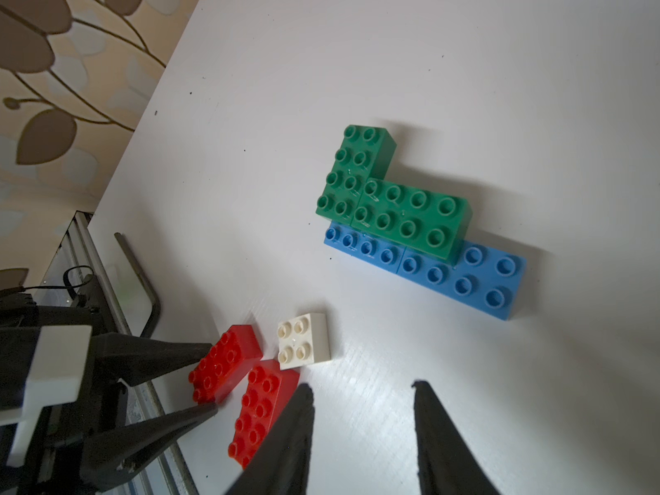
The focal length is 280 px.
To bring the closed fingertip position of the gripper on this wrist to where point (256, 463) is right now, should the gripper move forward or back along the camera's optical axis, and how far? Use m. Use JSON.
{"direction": "back", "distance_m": 0.030}

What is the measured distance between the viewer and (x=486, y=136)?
0.168 metres

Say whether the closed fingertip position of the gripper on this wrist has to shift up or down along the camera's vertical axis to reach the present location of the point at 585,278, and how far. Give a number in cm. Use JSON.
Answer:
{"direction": "up", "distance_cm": 3.5}

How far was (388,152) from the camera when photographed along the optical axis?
182 millimetres

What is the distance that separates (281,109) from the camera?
0.289 meters

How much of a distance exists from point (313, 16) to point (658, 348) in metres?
0.364

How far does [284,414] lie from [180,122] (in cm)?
44.4

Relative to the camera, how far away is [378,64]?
0.230 m

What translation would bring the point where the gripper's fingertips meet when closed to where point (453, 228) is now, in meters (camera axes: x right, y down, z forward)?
(0.054, -0.059, 0.041)

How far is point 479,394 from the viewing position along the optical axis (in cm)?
14.3

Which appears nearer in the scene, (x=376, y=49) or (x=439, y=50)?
(x=439, y=50)

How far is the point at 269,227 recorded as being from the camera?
0.851 ft

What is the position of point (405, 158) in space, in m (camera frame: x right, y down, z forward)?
(0.056, -0.060, 0.197)

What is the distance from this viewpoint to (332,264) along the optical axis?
21.3 centimetres

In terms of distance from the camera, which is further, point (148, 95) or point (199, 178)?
point (148, 95)

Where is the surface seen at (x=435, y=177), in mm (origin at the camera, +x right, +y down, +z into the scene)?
(72, -44, 181)

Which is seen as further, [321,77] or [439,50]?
[321,77]

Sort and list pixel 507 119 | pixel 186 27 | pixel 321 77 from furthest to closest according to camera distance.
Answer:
1. pixel 186 27
2. pixel 321 77
3. pixel 507 119

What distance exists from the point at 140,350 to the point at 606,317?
1.052 feet

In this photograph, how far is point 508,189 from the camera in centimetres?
15.4

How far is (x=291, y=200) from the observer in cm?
25.2

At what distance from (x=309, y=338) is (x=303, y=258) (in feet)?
0.206

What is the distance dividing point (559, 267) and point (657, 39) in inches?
4.84

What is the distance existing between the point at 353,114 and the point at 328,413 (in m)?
0.215

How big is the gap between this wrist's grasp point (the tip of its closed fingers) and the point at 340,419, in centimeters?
10.4

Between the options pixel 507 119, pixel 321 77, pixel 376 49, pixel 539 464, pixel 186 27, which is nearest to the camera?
pixel 539 464

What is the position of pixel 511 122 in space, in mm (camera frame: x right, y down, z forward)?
(113, -72, 161)
